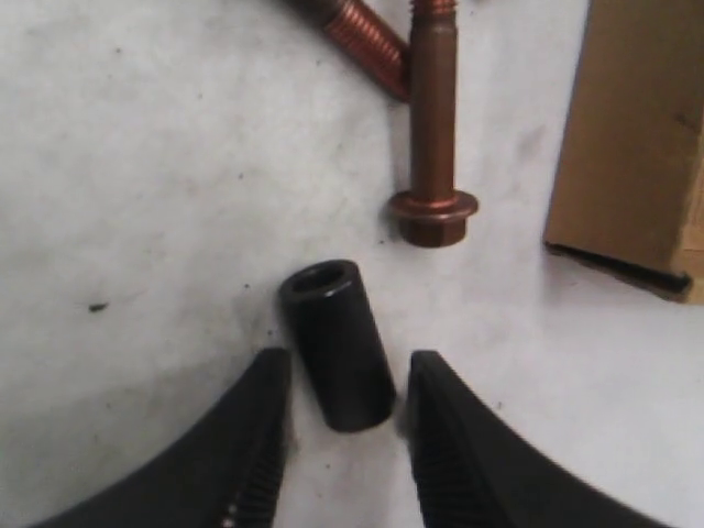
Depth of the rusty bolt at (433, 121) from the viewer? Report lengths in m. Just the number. 0.112
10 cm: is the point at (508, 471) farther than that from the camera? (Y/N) N
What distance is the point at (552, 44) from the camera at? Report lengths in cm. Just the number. 14.0
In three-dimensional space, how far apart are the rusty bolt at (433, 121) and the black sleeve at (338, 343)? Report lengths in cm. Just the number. 5.0
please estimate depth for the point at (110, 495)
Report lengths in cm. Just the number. 6.5
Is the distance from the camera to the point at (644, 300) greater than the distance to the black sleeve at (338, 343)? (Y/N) Y
